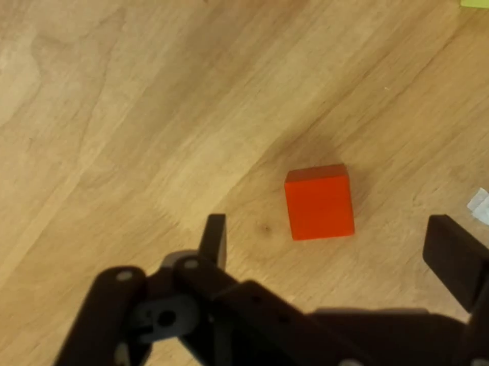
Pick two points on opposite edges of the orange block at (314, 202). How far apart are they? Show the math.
Physical size ~ 3.2 cm
Opposite edges: (287, 206), (351, 199)
Apparent size = sqrt((351 - 287)**2 + (206 - 199)**2) = 64 px
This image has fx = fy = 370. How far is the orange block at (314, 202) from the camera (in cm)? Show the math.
Distance from the camera = focal length * physical size / apparent size = 370 * 3.2 / 64 = 18.5 cm
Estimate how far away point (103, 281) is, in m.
0.105
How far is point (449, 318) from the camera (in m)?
0.095
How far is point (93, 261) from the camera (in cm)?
25.4
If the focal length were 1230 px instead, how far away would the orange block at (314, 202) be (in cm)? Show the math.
Distance from the camera = focal length * physical size / apparent size = 1230 * 3.2 / 64 = 61.5 cm
